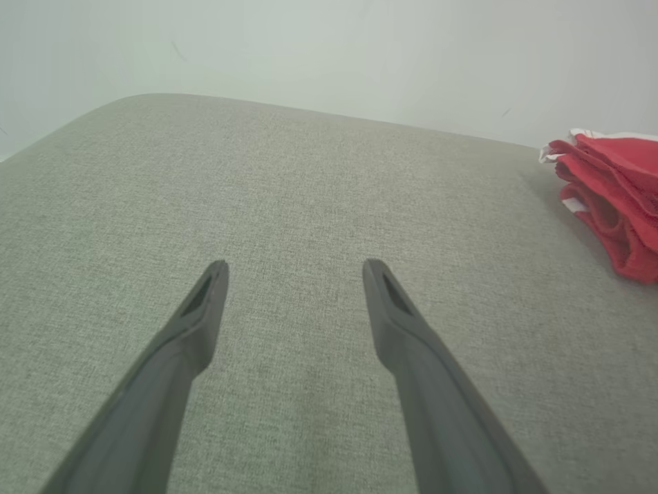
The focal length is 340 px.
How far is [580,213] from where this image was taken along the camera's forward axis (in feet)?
0.971

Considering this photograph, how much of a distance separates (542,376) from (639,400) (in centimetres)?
5.4

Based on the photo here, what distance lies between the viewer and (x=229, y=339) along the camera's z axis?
0.170m

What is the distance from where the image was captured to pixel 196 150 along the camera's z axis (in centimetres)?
30.0

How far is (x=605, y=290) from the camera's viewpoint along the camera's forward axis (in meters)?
0.233

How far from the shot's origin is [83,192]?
238 millimetres

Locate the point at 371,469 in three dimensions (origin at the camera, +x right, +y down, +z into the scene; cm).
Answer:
(1.9, 9.7, 14.2)

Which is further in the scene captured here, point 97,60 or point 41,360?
point 97,60

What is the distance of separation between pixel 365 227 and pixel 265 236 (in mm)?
71

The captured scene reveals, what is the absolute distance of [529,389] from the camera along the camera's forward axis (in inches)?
6.90

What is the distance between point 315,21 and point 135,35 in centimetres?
31.7

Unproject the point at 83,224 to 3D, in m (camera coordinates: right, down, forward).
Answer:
(-0.167, -0.016, 0.212)

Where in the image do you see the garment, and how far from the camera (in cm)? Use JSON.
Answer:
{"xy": [645, 198], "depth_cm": 24.4}

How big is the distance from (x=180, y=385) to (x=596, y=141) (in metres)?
0.365

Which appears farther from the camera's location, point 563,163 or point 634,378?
point 563,163

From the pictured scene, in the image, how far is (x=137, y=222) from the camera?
219 millimetres

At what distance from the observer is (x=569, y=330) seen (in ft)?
0.674

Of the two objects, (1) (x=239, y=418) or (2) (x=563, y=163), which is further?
(2) (x=563, y=163)
